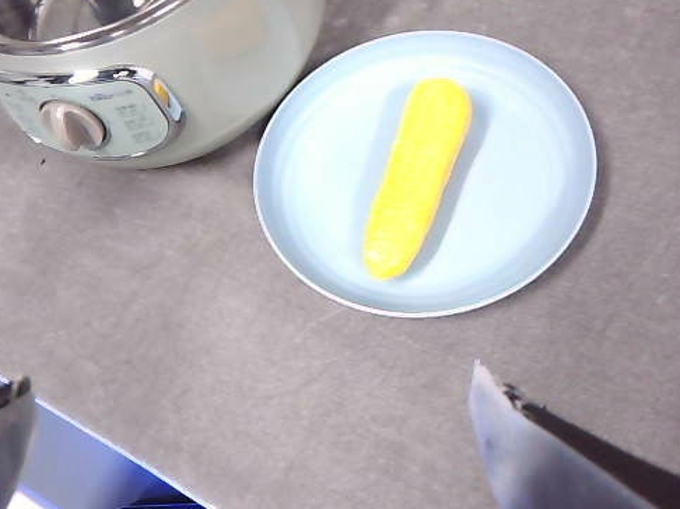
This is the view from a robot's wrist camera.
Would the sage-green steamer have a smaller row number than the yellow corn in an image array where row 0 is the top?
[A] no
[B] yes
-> B
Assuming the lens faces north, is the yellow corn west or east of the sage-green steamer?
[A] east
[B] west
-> A
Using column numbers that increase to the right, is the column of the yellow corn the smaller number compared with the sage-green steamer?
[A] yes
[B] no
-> B
